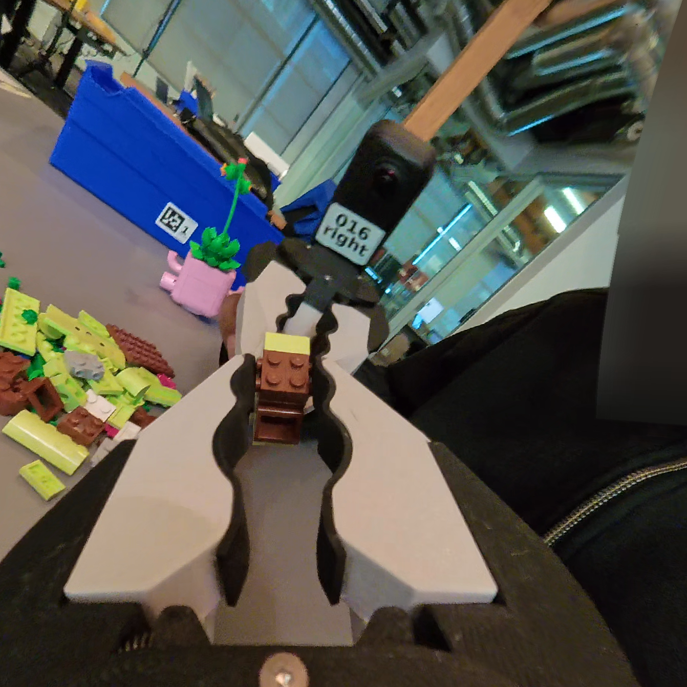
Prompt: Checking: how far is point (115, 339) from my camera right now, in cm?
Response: 24.1 centimeters

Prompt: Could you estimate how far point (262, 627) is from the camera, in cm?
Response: 17.2 centimeters

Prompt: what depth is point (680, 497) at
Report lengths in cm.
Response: 21.7 centimeters

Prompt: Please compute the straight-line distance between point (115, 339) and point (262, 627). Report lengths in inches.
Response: 7.2 inches

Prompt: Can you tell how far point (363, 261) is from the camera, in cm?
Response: 29.7 centimeters

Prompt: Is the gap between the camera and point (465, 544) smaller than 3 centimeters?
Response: no

